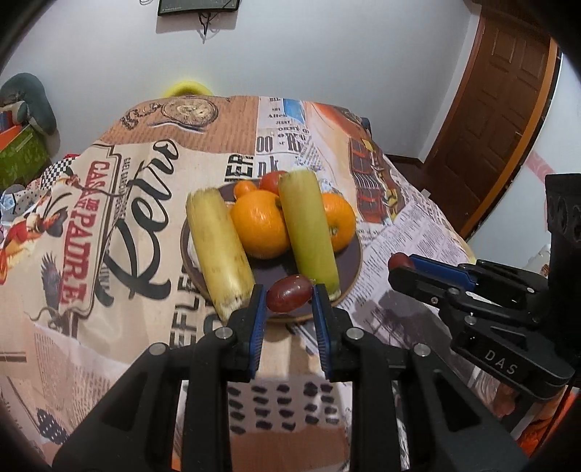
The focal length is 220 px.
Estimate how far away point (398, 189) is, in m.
0.38
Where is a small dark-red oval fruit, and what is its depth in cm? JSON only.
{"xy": [291, 292], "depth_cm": 11.4}
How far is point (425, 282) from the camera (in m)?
0.12
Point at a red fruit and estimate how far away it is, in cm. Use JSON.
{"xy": [398, 259], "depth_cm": 14.6}
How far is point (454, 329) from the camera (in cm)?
7.9
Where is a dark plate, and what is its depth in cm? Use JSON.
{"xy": [269, 271], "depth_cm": 21.7}
